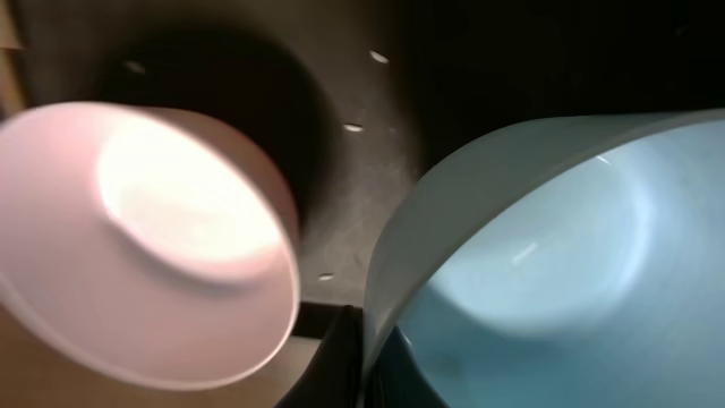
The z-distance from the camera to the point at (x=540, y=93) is 13.9 centimeters.
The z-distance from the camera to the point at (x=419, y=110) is 14.6 centimeters.
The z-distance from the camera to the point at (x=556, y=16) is 12.9 centimeters.
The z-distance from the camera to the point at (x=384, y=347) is 7.0 centimeters.
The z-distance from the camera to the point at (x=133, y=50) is 14.6 centimeters.
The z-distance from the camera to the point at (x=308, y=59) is 14.2 centimeters.
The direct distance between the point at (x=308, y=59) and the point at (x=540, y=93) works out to 9.0 centimeters.
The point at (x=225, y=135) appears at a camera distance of 13.6 centimeters.
